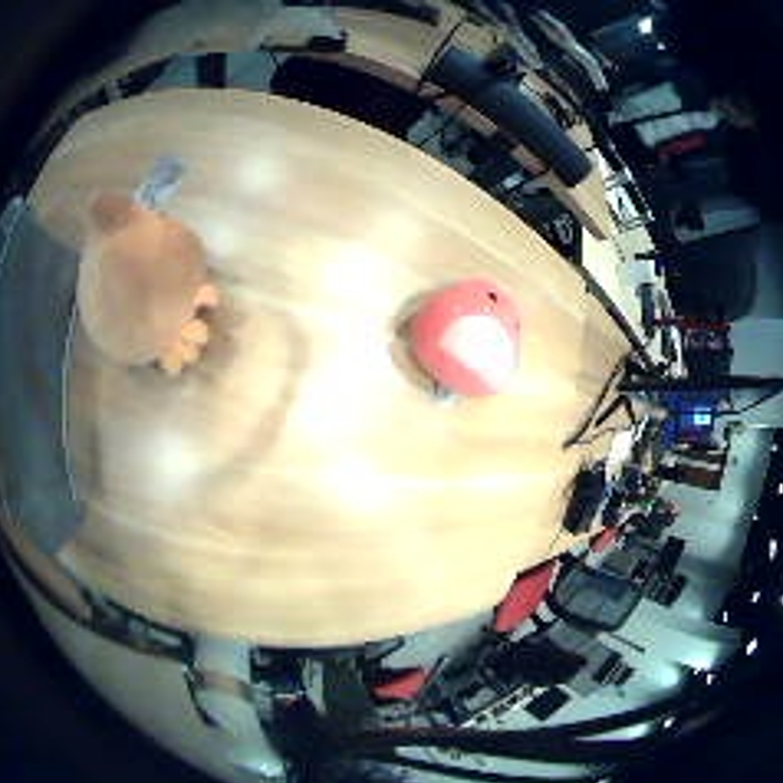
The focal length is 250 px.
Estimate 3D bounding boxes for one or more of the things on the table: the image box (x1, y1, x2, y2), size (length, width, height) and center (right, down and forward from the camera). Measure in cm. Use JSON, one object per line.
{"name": "red plush toy", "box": [411, 280, 520, 395], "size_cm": [10.7, 8.8, 9.1], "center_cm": [6.1, -5.4, 23.9]}

